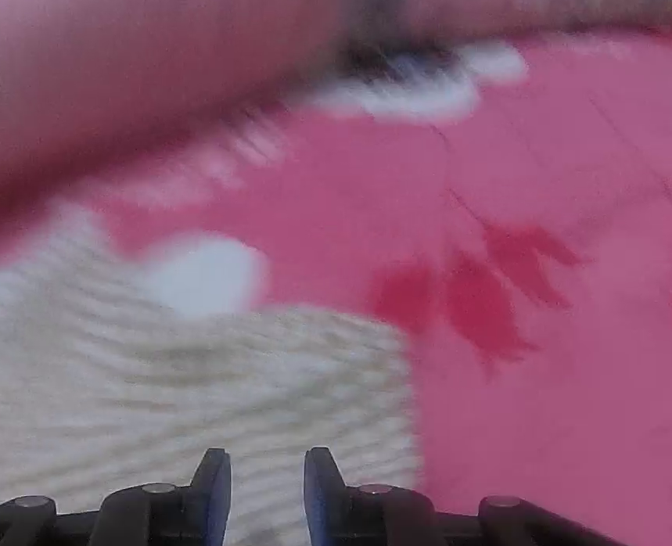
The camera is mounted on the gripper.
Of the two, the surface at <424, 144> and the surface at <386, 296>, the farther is the surface at <424, 144>.
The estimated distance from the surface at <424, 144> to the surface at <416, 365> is 8 inches.
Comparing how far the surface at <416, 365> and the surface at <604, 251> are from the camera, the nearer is the surface at <416, 365>.
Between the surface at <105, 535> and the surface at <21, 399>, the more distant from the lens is the surface at <21, 399>.
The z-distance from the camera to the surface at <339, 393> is 9 inches.
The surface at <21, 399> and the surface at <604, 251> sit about 12 inches from each other.
